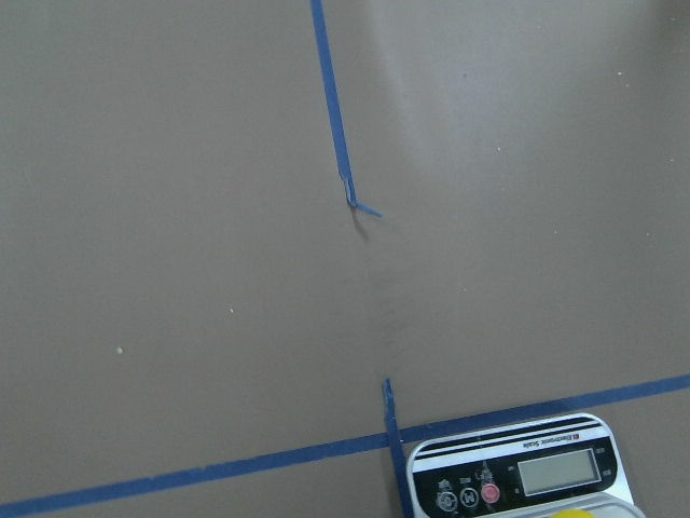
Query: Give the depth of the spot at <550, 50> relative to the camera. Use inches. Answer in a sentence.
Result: The spot at <550, 50> has a depth from the camera of 18.2 in.
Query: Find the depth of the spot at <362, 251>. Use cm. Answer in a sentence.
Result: From the viewpoint of this photo, the spot at <362, 251> is 39.4 cm away.
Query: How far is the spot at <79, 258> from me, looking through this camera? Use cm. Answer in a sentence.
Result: Along the camera's viewing axis, the spot at <79, 258> is 37.6 cm out.
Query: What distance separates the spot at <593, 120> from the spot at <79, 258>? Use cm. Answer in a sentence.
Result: Measured in 3D, the distance from the spot at <593, 120> to the spot at <79, 258> is 44.4 cm.
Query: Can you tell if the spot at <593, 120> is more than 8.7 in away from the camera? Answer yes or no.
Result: yes
